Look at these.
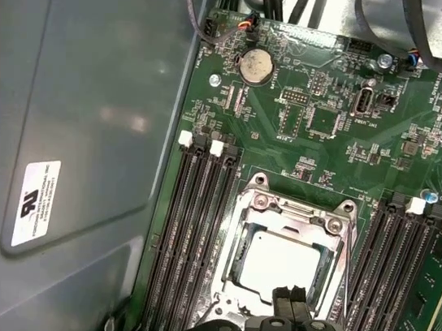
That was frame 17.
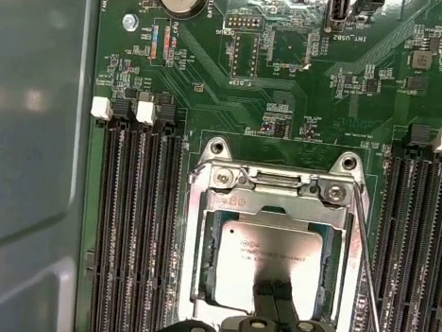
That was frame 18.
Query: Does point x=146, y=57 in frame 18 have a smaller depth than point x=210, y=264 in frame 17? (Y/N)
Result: Y
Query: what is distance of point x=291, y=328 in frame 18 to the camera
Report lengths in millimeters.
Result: 114 mm
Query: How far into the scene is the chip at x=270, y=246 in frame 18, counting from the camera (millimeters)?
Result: 159 mm
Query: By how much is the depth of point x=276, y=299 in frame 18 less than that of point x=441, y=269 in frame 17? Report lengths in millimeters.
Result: 22 mm
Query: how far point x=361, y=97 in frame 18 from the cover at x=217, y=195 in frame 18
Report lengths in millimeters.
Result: 72 mm
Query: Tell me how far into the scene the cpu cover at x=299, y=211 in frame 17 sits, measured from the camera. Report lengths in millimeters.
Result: 194 mm
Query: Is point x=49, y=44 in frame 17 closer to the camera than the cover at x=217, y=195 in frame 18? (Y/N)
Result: Y
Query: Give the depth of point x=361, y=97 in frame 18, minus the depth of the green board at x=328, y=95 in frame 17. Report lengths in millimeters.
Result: -36 mm
